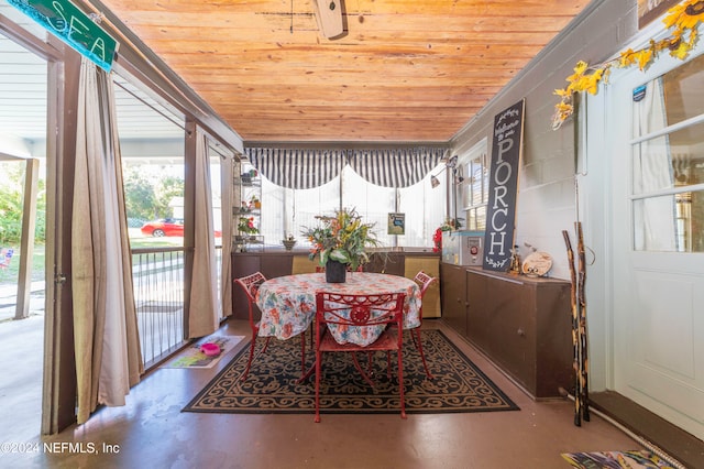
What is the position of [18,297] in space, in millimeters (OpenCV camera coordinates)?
(-4424, 838, 3746)

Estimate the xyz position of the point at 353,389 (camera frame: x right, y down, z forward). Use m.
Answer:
(0.01, 1.21, 2.21)

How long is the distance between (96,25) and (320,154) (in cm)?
305

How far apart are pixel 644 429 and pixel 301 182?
4313mm

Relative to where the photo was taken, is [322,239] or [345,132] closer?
[322,239]

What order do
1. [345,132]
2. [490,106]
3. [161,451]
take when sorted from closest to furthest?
[161,451], [490,106], [345,132]

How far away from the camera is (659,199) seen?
174 centimetres

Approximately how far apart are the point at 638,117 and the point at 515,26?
1.04m

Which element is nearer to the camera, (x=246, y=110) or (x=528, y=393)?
(x=528, y=393)

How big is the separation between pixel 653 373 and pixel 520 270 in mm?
1000

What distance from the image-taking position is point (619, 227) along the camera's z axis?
1.96 meters

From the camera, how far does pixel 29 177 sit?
12.4ft

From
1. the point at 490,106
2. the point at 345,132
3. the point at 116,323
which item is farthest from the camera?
the point at 345,132

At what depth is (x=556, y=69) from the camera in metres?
2.28

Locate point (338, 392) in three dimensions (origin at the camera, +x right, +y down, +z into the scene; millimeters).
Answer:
(-105, 1206, 2160)

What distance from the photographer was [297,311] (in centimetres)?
203

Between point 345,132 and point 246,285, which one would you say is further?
point 345,132

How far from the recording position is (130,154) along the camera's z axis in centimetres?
475

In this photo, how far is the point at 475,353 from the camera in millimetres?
2834

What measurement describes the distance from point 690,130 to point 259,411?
311 centimetres

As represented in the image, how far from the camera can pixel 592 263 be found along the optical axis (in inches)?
78.6

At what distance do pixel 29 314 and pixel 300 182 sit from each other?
13.4 ft

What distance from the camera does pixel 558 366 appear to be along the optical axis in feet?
6.73
